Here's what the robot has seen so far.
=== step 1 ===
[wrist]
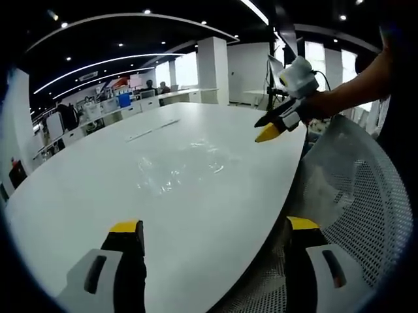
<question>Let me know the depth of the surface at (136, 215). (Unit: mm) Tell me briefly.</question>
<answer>The surface at (136, 215) sits about 204 mm away.</answer>
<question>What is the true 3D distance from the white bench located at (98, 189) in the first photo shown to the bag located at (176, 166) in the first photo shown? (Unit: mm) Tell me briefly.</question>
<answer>approx 227 mm</answer>
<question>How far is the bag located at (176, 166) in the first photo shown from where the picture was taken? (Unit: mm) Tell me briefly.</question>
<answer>335 mm or so.</answer>
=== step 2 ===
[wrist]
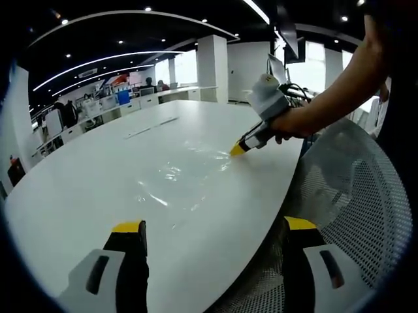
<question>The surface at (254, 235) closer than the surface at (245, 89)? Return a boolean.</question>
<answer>true</answer>
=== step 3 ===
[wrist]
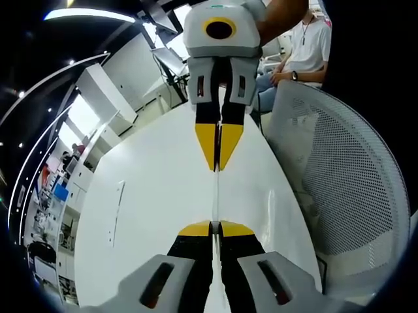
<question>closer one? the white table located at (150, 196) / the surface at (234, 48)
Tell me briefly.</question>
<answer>The surface at (234, 48), I think.</answer>
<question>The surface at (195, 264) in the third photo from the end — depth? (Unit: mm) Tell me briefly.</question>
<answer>Estimated at 137 mm.</answer>
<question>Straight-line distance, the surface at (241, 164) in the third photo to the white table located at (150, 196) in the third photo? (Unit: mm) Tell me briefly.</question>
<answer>305 mm or so.</answer>
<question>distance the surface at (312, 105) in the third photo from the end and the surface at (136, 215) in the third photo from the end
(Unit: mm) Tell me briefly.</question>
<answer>Around 394 mm.</answer>
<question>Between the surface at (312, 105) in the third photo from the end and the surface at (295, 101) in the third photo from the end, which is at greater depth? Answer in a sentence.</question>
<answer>The surface at (295, 101) in the third photo from the end is further away.</answer>
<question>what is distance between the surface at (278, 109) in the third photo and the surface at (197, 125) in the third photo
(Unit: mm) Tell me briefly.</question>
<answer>That's roughly 244 mm.</answer>
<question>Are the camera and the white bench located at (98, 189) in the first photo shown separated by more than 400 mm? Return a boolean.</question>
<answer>false</answer>
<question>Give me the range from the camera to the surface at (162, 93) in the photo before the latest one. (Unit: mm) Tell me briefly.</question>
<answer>3227 mm from the camera.</answer>
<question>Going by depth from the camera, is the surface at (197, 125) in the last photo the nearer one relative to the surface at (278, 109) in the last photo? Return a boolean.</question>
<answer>true</answer>
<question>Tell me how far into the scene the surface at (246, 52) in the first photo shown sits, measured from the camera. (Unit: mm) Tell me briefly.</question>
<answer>About 3967 mm from the camera.</answer>
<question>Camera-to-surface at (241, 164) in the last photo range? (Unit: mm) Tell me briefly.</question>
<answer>348 mm, roughly.</answer>
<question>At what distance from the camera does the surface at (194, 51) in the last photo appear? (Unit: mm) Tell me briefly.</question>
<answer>I'd say 121 mm.</answer>
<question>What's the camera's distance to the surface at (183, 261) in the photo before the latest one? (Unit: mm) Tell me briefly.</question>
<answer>Its depth is about 139 mm.</answer>
